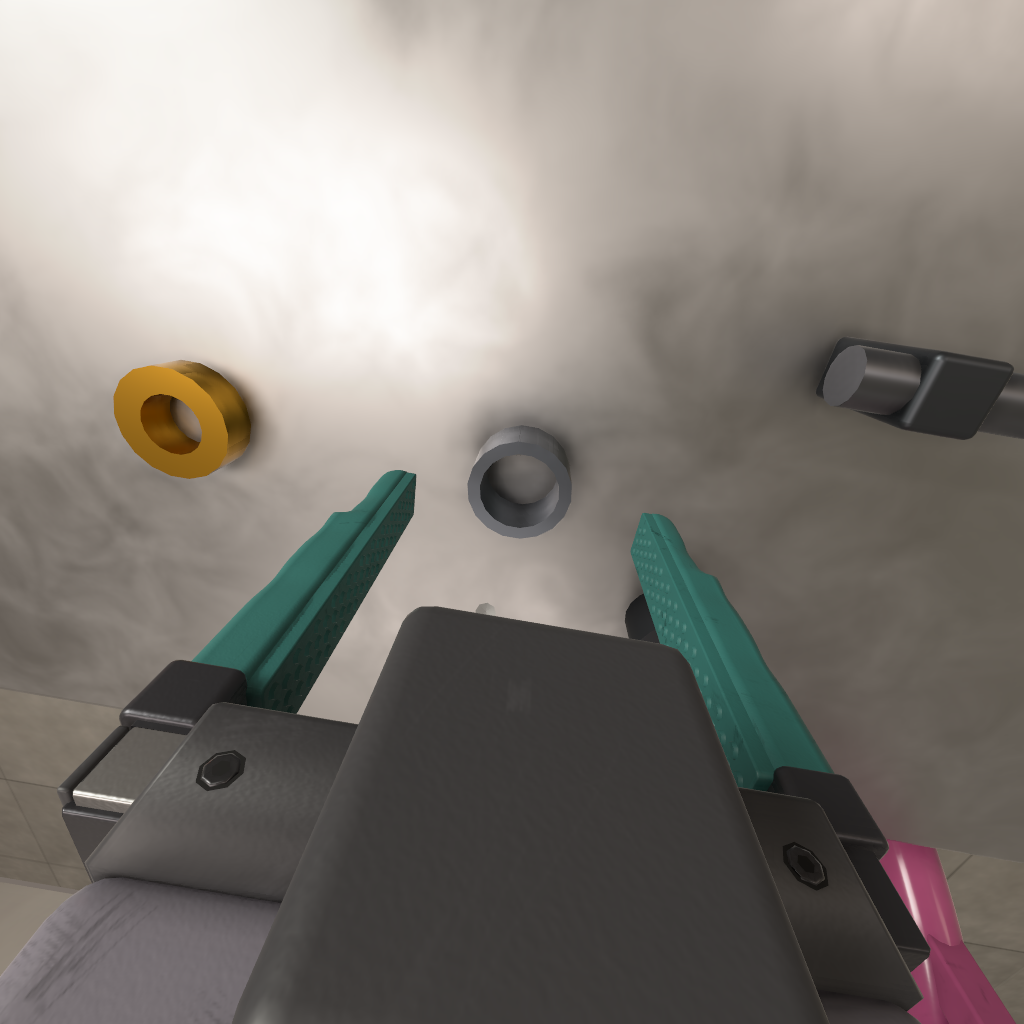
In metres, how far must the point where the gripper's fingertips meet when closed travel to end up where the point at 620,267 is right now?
0.11

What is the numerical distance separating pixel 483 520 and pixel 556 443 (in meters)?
0.05

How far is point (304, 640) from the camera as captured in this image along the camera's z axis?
3.47 inches

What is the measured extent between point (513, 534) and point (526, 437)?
44mm

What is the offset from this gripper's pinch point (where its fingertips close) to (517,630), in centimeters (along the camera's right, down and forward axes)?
(-0.4, 1.2, -12.0)

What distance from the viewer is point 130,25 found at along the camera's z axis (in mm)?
164

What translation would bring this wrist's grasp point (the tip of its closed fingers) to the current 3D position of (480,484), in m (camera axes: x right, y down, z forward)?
(-0.019, -0.013, 0.036)

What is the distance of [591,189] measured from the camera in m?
0.17

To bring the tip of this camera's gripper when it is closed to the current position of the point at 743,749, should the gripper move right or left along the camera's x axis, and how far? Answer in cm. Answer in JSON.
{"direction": "right", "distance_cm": 3.5}

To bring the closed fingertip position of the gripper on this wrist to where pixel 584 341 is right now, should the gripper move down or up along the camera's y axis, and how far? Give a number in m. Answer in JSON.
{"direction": "up", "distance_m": 0.074}

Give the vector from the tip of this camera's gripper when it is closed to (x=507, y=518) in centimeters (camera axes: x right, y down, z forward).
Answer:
(-0.7, 0.3, 4.8)

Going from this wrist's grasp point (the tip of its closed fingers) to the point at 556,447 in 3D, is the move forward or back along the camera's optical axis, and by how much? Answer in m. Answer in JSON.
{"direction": "forward", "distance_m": 0.038}

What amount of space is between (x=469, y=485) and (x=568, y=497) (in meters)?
0.04

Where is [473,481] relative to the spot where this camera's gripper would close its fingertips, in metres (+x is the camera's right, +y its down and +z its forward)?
(-0.022, -0.014, 0.033)

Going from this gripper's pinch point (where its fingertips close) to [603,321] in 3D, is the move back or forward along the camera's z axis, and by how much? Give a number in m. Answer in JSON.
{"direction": "forward", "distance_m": 0.026}

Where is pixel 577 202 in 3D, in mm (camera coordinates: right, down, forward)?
(25, -119, 177)

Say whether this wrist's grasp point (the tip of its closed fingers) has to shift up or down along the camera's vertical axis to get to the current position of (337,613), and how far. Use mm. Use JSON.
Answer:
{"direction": "down", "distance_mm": 22}

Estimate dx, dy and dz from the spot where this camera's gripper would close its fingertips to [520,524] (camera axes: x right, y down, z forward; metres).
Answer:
(-0.001, 0.005, 0.044)

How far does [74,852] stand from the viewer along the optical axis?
6.721ft

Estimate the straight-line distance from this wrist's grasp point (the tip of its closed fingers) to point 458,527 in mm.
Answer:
81
